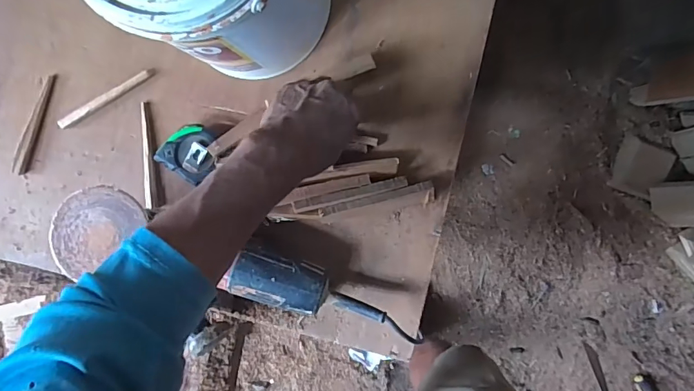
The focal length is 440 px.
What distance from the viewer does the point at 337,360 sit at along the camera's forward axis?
1.226 meters

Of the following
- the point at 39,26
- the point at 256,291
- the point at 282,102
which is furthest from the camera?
the point at 39,26

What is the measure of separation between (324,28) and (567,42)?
878 millimetres

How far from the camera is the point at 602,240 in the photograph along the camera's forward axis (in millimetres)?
1154

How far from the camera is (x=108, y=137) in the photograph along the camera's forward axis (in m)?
0.542

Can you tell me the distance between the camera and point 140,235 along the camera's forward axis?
295 mm

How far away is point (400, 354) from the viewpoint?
0.521 meters

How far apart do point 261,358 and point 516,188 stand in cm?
84.5

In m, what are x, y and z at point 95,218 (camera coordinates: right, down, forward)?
(-0.244, 0.022, 0.428)

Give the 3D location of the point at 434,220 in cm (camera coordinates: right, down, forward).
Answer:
(10.0, 2.9, 50.5)

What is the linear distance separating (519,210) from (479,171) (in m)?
0.148

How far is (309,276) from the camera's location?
1.550ft

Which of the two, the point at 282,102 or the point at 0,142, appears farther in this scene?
the point at 0,142

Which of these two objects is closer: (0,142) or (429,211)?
(429,211)

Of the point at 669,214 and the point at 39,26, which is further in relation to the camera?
the point at 669,214

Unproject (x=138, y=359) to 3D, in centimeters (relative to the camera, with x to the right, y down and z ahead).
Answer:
(-12.1, 9.5, 25.4)

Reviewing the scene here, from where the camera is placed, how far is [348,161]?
49.2cm

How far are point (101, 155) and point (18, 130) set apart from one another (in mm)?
111

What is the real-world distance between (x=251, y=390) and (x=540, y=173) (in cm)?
100.2

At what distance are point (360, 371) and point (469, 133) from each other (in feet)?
2.380

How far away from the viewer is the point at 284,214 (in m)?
0.493

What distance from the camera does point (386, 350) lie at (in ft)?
1.715

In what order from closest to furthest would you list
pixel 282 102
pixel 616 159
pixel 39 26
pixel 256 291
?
pixel 282 102, pixel 256 291, pixel 39 26, pixel 616 159
